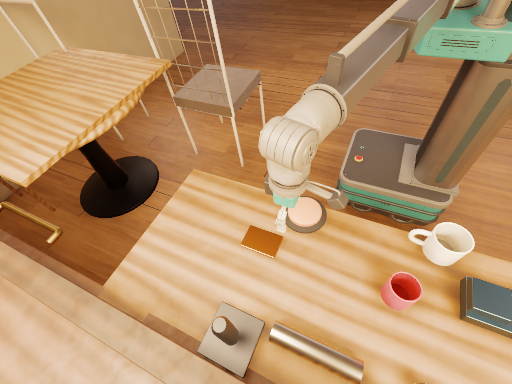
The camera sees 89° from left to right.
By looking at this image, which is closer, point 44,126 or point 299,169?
point 299,169

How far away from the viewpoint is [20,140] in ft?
3.759

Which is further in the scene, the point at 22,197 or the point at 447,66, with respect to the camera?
the point at 447,66

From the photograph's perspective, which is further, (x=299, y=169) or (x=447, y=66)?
(x=447, y=66)

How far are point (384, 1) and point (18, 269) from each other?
15.561 feet

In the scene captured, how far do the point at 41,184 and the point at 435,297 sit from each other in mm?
2624

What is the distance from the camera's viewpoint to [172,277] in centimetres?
59.9

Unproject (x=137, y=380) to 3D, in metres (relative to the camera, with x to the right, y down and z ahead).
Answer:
(-0.185, 0.295, 0.407)

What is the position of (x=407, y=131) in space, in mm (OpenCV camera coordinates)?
(1169, -467, 2007)

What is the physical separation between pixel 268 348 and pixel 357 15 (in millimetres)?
4145

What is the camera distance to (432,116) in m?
2.080

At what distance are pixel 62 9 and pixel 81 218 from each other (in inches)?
65.06

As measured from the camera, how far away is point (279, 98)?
2462 millimetres

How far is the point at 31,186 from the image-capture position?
82.29 inches

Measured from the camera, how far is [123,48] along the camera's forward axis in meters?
2.579

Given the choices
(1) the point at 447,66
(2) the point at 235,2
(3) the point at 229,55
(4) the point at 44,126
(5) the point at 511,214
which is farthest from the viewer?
(2) the point at 235,2

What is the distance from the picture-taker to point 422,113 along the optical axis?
2.115 m

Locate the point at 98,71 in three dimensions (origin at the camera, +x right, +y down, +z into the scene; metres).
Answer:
(-0.898, -0.687, 1.484)

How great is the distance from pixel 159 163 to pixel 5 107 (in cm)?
93.3

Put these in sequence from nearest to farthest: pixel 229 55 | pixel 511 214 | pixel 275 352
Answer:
pixel 275 352 → pixel 511 214 → pixel 229 55

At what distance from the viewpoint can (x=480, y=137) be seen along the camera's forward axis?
1057 mm

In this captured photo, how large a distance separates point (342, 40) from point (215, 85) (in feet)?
6.943

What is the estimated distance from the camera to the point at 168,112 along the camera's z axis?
252.1cm
